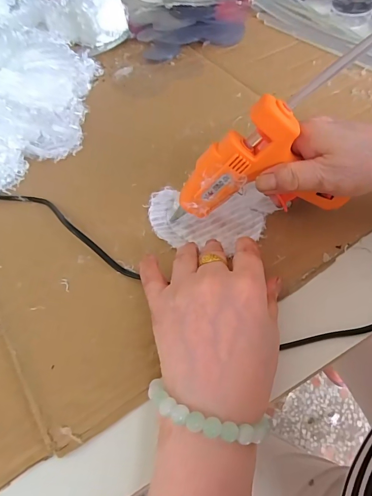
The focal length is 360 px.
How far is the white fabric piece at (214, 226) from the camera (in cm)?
31.8
